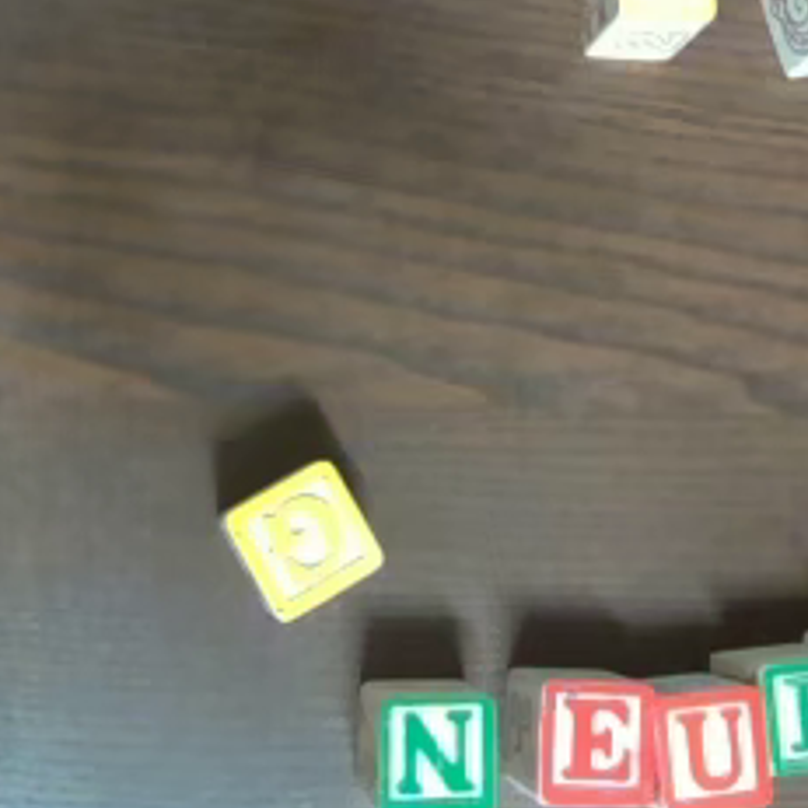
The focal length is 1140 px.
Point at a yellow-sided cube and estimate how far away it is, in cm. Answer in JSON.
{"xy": [299, 533], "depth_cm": 27.8}
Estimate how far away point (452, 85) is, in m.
0.337
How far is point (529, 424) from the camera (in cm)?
32.5
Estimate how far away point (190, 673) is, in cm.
29.7
